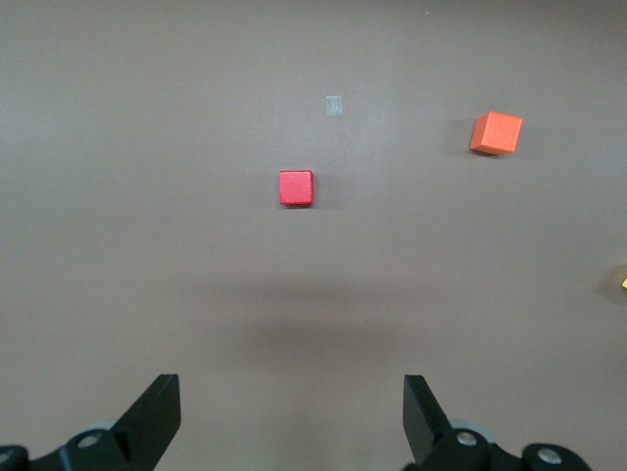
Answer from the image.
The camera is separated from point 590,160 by 589 mm.
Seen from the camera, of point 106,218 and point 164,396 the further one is point 106,218.
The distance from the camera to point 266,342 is 643 mm.
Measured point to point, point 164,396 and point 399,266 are 520 mm apart.
